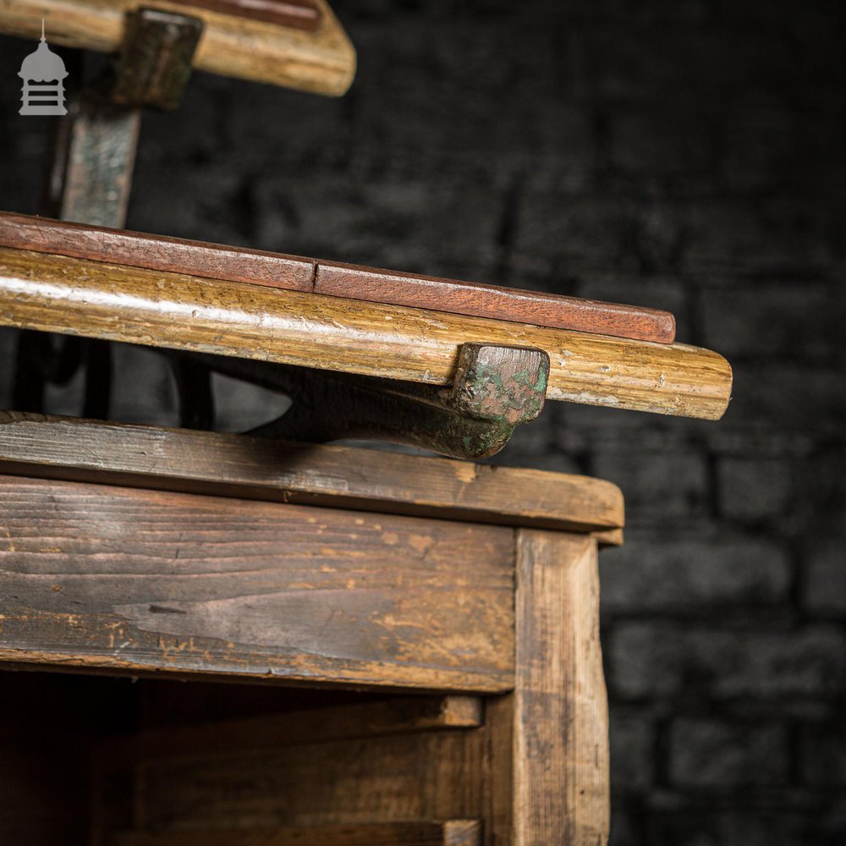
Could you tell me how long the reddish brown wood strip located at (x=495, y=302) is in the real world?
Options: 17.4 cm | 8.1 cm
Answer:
17.4 cm
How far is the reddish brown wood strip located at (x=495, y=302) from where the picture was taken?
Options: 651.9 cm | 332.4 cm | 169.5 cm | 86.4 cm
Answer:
86.4 cm
